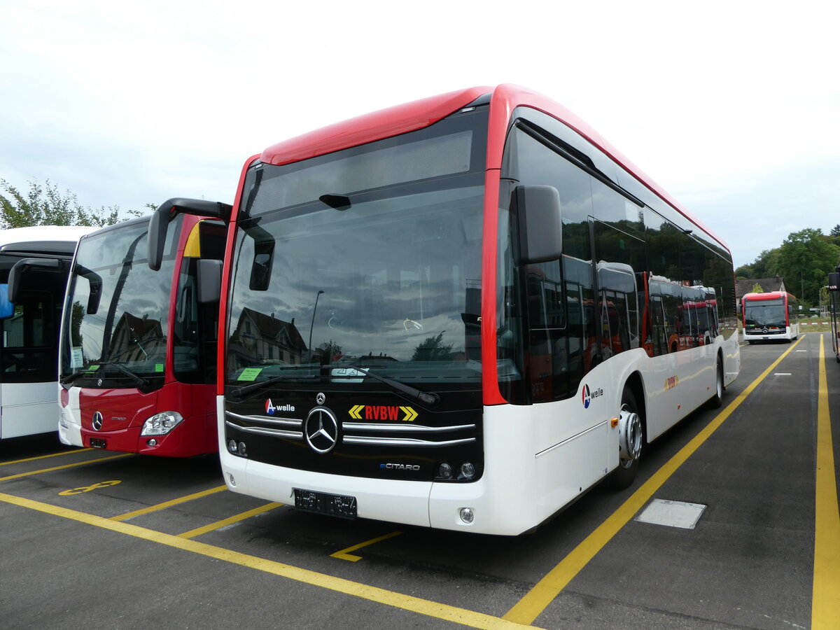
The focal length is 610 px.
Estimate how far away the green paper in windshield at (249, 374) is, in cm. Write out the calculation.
Edges: (236, 380), (261, 367)
Physical size ≈ 20.1 cm
Size in pixels = √((261 - 236)² + (380 - 367)²) = 28 px
Distance = focal length × physical size / size in pixels = 610 × 20.1 / 28 = 437.9 cm
